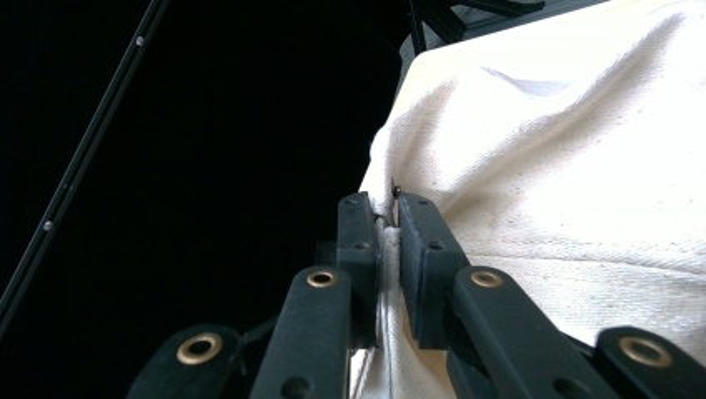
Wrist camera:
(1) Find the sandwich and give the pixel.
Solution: no sandwich visible
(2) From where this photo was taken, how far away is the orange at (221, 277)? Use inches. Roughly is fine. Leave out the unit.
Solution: no orange in this image
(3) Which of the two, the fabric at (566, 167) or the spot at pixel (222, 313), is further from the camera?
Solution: spot at pixel (222, 313)
